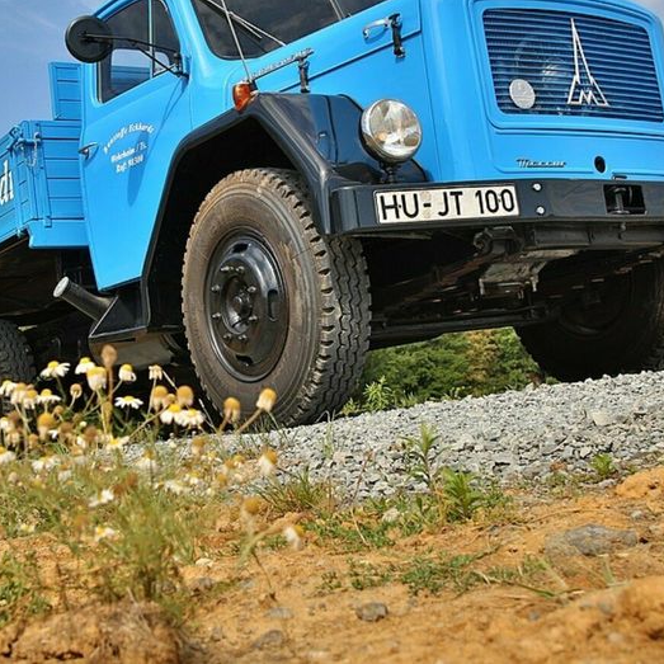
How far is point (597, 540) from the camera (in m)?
2.727
